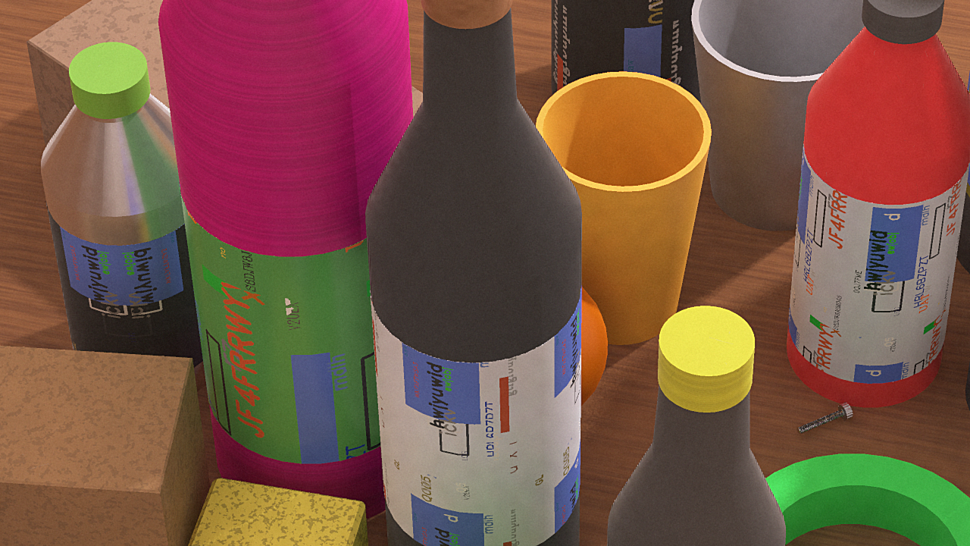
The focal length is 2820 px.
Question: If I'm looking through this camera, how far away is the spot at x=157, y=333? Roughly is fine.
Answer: Roughly 115 cm

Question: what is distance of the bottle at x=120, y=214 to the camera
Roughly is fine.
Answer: Roughly 110 cm

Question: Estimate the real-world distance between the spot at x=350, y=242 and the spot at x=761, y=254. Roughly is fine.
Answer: Roughly 27 cm

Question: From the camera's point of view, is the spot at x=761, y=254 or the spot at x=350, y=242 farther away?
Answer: The spot at x=761, y=254

